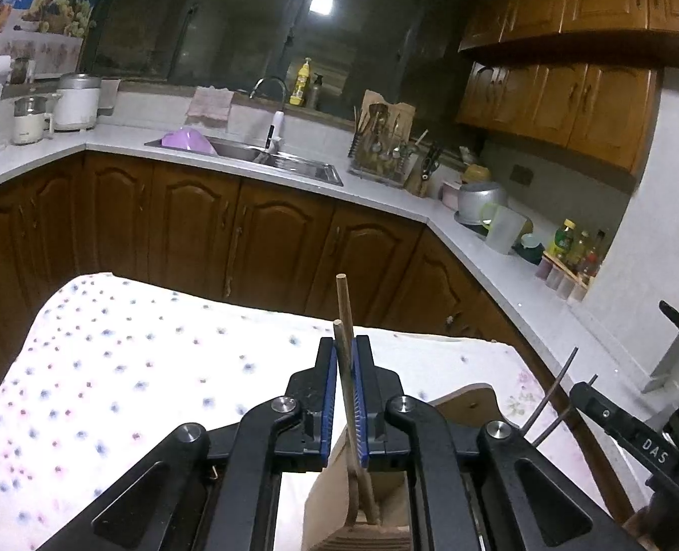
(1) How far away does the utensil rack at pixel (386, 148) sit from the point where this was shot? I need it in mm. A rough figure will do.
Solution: ~1374 mm.
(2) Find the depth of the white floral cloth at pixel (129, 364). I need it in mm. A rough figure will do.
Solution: ~287 mm.
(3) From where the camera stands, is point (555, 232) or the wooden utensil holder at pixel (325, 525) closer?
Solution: The wooden utensil holder at pixel (325, 525).
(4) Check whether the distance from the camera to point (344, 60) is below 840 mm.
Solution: No.
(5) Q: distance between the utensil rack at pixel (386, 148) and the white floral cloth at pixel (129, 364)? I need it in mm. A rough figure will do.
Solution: ~1375 mm.
